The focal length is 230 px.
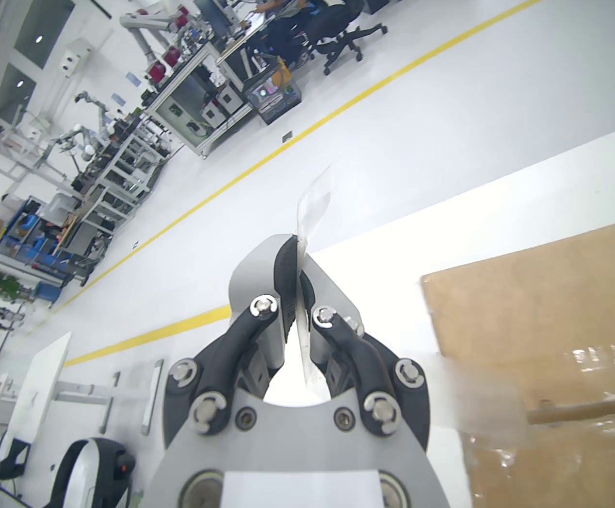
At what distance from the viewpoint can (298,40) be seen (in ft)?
8.460

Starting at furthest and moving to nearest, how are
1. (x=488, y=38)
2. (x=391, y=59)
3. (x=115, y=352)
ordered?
(x=115, y=352)
(x=391, y=59)
(x=488, y=38)

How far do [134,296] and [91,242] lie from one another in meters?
2.469

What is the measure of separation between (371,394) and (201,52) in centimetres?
336.3

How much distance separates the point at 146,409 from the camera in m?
1.475

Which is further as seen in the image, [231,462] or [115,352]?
[115,352]

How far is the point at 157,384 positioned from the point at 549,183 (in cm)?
215.8

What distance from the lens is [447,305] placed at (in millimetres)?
203

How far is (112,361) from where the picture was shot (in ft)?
6.916

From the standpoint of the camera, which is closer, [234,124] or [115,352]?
[115,352]

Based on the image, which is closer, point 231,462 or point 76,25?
point 231,462

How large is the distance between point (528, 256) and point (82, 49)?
698.2 centimetres

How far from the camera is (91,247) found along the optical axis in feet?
12.881

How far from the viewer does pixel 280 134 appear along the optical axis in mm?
2256

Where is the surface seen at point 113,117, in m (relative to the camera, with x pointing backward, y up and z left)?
(-3.964, 2.551, 3.624)

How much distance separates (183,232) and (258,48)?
238.9 centimetres

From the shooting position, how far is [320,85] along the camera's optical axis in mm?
2262

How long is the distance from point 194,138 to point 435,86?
2916mm

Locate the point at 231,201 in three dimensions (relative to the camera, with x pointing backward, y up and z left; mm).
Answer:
(-2189, 505, 732)

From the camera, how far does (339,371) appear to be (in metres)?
0.080

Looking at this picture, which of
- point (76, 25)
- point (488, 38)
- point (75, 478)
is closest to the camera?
point (75, 478)

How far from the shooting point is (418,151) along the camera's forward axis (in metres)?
1.283

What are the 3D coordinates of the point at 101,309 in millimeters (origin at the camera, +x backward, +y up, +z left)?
(-2870, -738, 2765)
